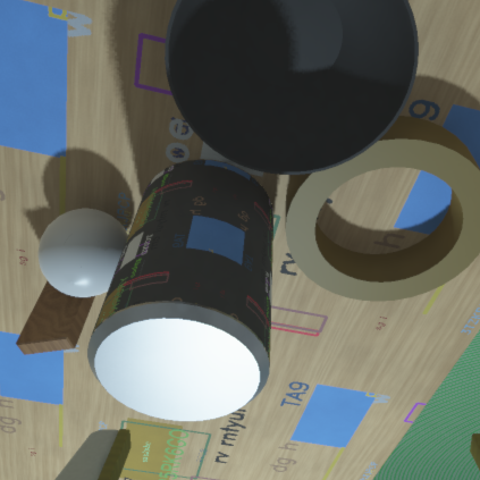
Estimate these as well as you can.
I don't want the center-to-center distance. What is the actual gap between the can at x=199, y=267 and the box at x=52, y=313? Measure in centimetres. about 4 cm
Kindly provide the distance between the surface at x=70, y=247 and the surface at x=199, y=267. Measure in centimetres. about 9 cm
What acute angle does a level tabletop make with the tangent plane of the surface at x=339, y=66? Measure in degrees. about 36°
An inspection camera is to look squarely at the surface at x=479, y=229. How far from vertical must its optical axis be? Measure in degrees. about 0°
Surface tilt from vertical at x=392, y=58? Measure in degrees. about 32°
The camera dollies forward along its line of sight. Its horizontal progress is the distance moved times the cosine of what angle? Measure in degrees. about 50°
